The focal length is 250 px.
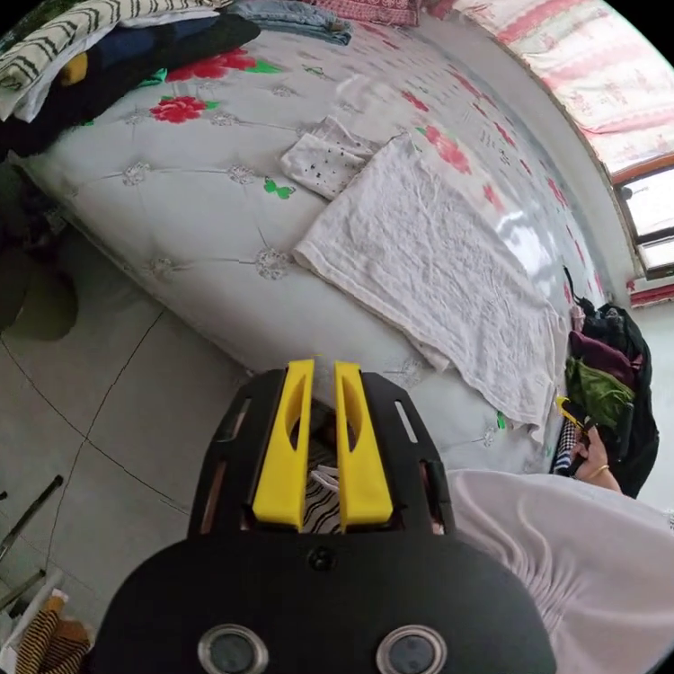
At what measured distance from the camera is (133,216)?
0.201m

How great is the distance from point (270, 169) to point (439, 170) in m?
0.364

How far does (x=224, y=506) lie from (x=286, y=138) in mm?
410

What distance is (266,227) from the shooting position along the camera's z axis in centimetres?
25.4

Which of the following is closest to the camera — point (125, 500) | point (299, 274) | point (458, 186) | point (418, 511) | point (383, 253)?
point (418, 511)

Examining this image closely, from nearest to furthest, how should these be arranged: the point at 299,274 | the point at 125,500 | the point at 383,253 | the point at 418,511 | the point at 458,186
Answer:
the point at 418,511 → the point at 299,274 → the point at 383,253 → the point at 458,186 → the point at 125,500

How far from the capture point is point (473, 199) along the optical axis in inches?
18.63

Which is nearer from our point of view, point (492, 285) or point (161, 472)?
point (492, 285)

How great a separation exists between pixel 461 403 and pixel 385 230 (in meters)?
0.261

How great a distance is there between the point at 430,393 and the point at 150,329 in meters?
1.068

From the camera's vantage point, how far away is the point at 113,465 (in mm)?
703

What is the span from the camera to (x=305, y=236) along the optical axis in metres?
0.255

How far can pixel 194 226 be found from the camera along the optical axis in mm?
223

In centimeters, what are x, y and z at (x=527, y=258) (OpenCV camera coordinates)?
(50.9, -22.1, 55.1)

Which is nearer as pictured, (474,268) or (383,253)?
(383,253)

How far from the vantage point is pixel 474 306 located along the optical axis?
380 mm

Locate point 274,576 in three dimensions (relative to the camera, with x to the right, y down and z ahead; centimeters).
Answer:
(-1.3, 5.0, 3.7)

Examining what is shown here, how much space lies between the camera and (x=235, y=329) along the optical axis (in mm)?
246

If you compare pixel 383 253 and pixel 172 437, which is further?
pixel 172 437

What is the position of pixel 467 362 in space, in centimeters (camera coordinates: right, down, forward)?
(19.6, 3.5, 34.8)

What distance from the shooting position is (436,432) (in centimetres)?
30.6

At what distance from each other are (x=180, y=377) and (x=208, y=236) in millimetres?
883

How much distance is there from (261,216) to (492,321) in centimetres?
39.4
